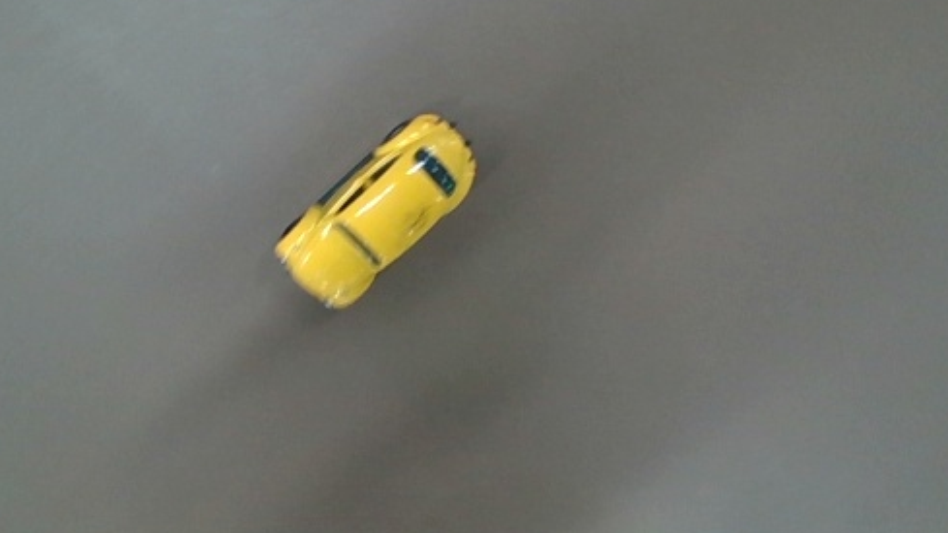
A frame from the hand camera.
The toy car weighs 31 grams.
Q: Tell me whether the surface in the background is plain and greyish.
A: Yes, the background surface is plain and greyish.
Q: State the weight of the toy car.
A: The toy car weighs 31 grams.
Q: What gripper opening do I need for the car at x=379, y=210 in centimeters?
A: 4.6 cm
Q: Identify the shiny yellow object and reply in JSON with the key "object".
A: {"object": "toy car"}
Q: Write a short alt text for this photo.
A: Yellow toy car on grey surface
